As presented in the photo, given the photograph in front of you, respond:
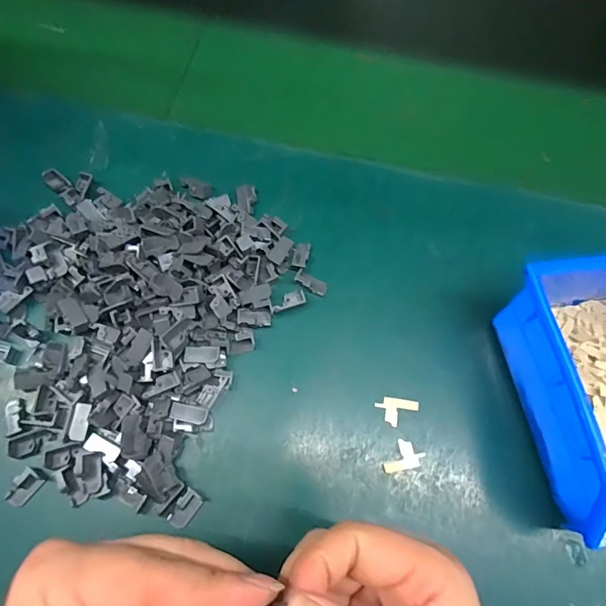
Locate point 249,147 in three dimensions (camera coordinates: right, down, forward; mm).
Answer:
(-40, -116, 329)

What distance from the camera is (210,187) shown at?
322mm

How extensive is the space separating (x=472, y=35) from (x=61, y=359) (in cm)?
91.6

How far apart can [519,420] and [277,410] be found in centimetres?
14.6

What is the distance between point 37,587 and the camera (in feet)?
0.46

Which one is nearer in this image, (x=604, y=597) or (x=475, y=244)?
(x=604, y=597)

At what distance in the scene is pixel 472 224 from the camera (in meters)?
0.32

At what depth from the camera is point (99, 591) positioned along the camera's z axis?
13.9cm

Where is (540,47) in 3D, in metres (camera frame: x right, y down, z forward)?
(0.449, -0.483, 0.837)

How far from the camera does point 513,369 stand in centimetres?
27.2

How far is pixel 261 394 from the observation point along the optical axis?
0.903 feet

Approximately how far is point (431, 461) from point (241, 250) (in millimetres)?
176

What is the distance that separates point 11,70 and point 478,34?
810 mm

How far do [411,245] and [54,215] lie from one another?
9.67 inches

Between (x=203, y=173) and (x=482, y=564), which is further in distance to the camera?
(x=203, y=173)

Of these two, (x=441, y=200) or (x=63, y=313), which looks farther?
(x=441, y=200)

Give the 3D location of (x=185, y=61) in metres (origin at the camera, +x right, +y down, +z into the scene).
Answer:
(-0.103, -0.212, 0.390)

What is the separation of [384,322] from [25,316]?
0.23m

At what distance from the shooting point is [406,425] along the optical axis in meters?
0.27

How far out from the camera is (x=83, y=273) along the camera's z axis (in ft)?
0.93

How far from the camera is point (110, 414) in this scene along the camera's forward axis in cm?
25.9
